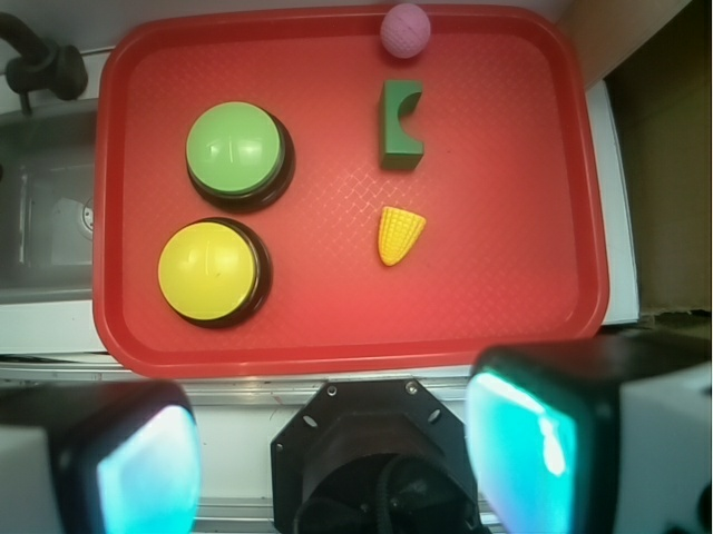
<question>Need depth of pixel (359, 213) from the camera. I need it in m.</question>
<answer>about 0.314 metres</answer>
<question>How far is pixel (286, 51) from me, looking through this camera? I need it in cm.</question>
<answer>about 32.5 centimetres</answer>
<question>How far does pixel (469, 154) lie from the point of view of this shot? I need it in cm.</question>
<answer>about 31.9 centimetres</answer>
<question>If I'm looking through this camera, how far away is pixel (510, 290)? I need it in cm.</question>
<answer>about 31.3 centimetres</answer>
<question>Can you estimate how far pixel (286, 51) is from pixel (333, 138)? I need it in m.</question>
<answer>about 0.094 metres</answer>
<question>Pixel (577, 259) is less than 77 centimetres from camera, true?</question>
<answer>yep</answer>
